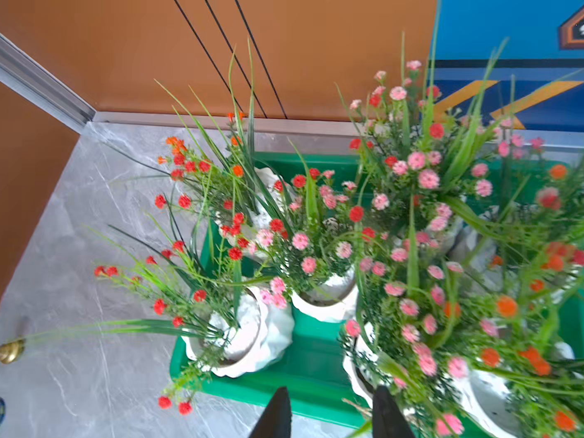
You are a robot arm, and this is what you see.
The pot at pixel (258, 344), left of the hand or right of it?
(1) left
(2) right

(1) left

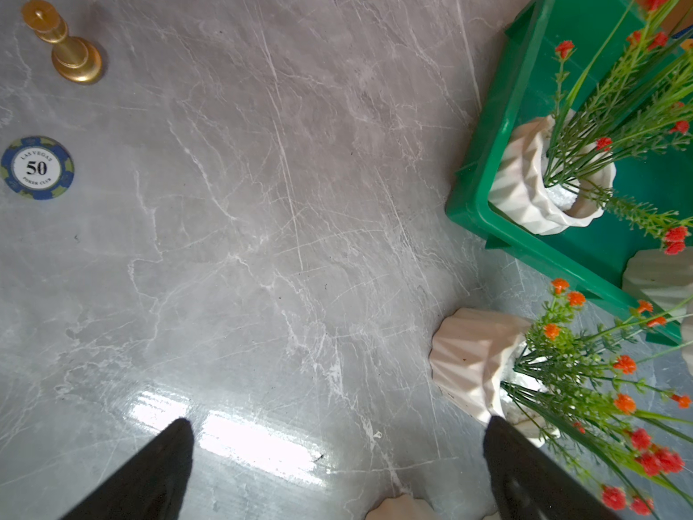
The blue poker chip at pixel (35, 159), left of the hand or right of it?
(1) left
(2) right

(1) left

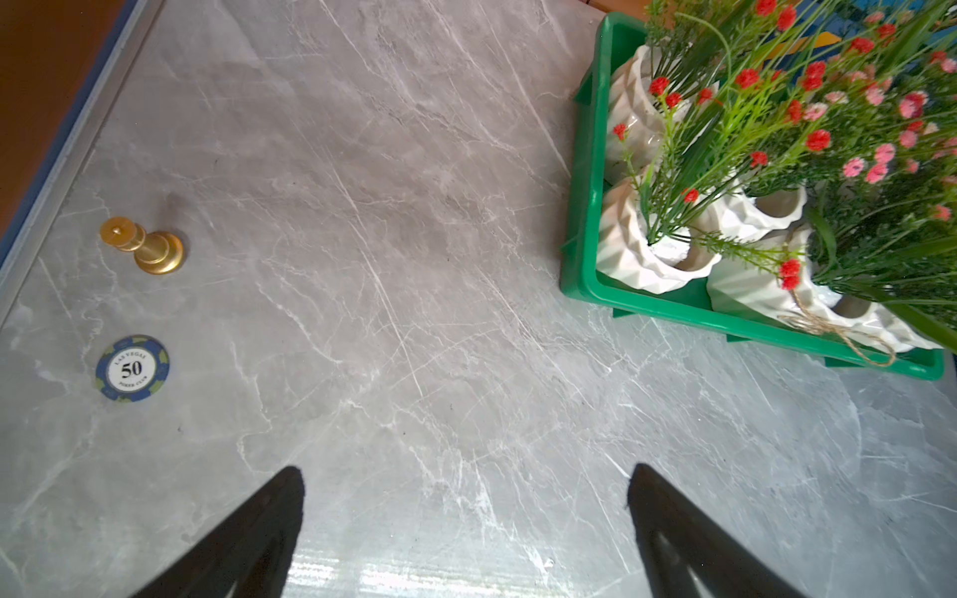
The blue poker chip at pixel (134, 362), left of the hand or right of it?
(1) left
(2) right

(1) left

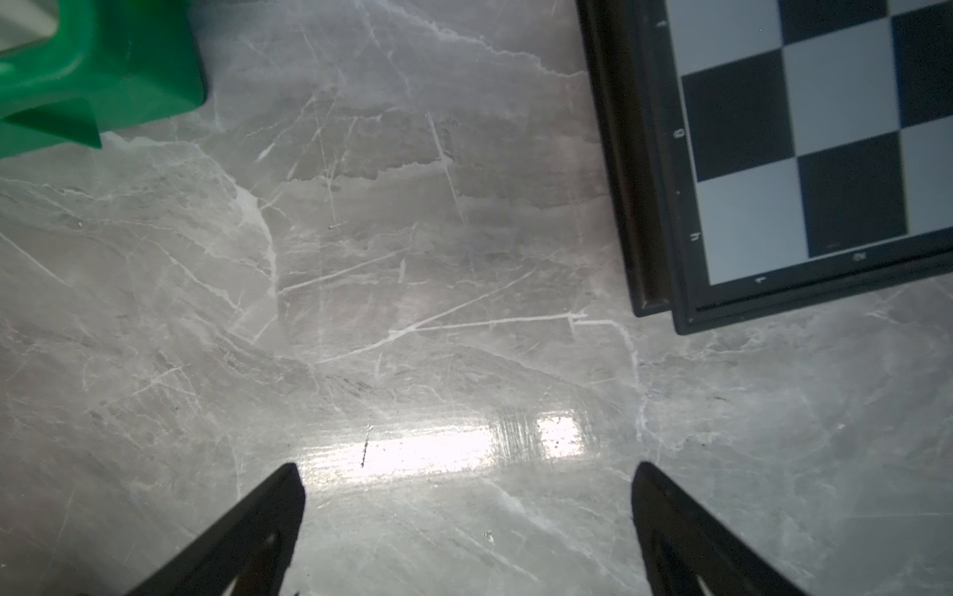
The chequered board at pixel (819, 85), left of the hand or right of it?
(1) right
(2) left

(1) right

